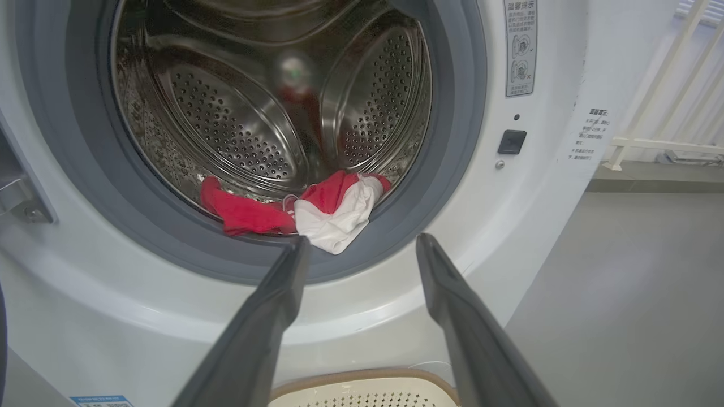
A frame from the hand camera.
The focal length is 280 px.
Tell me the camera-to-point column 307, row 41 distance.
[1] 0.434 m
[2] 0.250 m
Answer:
1
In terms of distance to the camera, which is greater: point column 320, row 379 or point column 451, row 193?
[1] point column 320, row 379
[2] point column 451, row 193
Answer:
1
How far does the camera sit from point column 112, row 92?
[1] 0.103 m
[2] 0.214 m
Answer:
2
